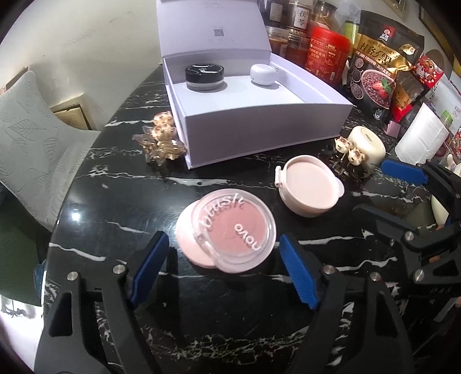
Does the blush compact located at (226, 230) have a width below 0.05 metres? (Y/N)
N
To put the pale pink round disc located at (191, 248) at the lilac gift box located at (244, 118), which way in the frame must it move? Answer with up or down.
up
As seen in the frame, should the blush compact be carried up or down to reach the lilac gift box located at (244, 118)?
up
